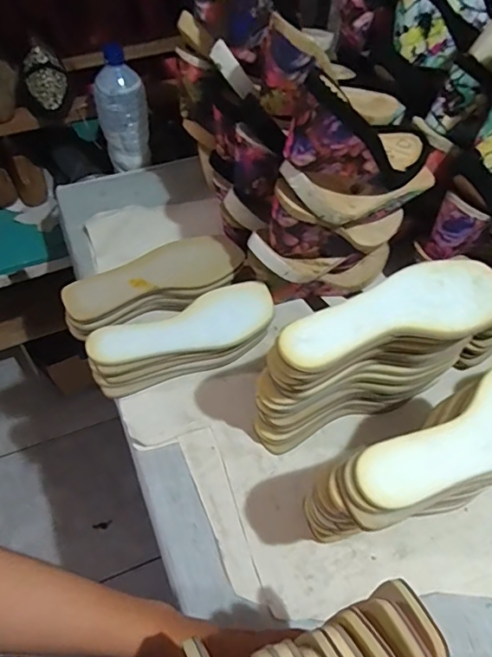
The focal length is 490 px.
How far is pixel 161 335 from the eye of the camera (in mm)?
600

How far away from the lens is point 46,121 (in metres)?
0.832

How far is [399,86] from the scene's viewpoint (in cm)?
66.0

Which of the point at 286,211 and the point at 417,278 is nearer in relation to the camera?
the point at 417,278

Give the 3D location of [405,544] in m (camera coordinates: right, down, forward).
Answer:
(0.180, 0.243, 0.547)

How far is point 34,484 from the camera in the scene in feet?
4.135

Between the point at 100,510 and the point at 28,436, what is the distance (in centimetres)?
30.6

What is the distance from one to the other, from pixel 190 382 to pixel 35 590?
314 millimetres

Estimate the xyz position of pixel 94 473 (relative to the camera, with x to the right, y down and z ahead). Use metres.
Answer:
(-0.407, 0.391, 1.309)

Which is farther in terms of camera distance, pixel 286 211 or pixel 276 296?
pixel 276 296

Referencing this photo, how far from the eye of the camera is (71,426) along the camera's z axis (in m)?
1.370

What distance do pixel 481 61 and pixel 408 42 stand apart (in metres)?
0.106

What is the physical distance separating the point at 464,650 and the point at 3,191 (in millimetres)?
1075

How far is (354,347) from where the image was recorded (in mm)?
445

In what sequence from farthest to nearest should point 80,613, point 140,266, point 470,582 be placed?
point 140,266 → point 470,582 → point 80,613

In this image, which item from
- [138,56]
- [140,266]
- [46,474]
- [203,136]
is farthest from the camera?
[46,474]

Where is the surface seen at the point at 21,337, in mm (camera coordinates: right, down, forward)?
(-596, 24, 1288)

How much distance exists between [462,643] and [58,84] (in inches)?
38.24

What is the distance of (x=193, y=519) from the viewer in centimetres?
53.8

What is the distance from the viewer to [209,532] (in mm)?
533

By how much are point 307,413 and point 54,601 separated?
31.1 centimetres

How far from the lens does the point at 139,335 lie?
23.46 inches

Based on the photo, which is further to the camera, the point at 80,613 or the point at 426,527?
the point at 426,527
